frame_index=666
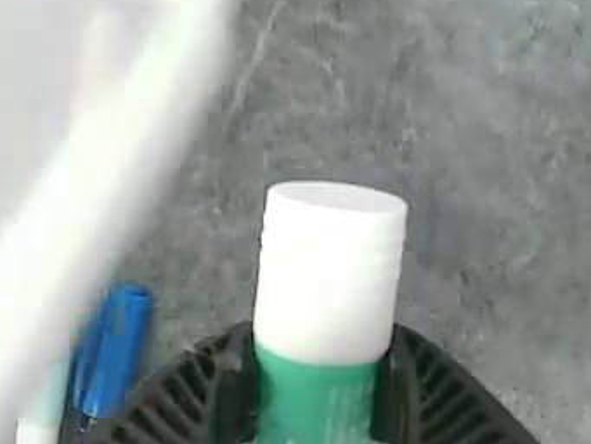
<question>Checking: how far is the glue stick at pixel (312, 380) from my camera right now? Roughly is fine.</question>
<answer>About 121 millimetres.</answer>
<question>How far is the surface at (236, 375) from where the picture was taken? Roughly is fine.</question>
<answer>About 120 millimetres.</answer>
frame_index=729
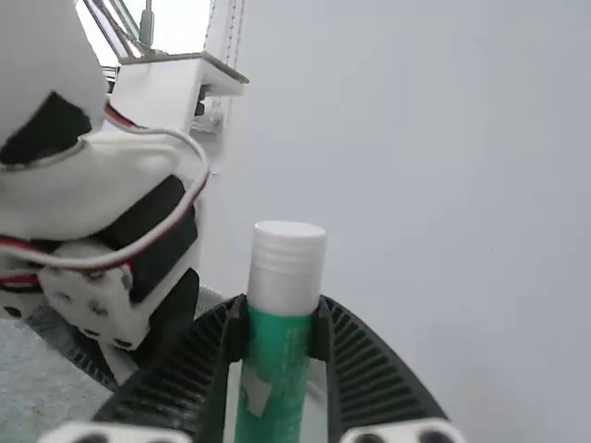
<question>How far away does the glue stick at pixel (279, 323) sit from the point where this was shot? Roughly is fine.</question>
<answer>About 115 millimetres.</answer>
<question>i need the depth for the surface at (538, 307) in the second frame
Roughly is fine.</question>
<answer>About 360 millimetres.</answer>
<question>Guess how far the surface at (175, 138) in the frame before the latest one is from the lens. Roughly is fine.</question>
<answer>About 254 millimetres.</answer>
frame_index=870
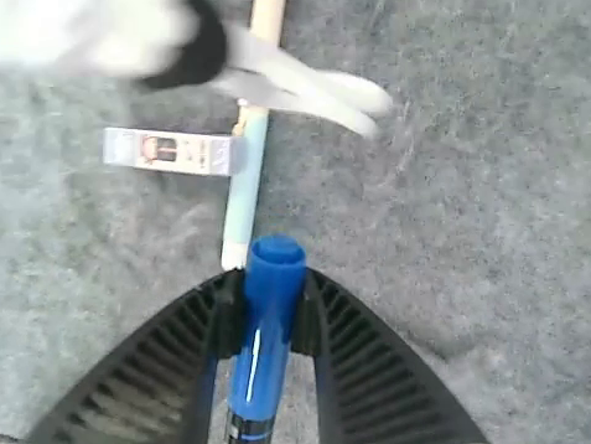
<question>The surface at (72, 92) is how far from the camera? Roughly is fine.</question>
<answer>About 258 millimetres.</answer>
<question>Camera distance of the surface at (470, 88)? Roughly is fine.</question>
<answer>About 233 millimetres.</answer>
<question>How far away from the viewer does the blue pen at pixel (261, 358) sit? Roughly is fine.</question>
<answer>About 129 millimetres.</answer>
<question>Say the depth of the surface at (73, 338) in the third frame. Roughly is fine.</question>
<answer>About 282 millimetres.</answer>
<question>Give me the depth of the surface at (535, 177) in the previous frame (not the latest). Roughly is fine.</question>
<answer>About 352 millimetres.</answer>
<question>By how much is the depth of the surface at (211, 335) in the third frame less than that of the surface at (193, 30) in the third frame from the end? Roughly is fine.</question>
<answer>144 millimetres.</answer>
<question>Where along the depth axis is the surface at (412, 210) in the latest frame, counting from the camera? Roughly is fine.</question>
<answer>About 248 millimetres.</answer>
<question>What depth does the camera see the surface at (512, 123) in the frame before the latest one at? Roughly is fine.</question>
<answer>About 360 millimetres.</answer>
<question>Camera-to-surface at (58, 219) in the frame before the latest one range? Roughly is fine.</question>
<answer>About 102 millimetres.</answer>
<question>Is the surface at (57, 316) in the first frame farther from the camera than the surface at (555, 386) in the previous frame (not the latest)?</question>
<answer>No.</answer>
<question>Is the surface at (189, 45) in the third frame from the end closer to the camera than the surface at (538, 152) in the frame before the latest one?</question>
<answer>Yes.</answer>
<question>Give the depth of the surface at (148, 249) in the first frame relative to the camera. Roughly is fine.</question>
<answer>About 254 millimetres.</answer>
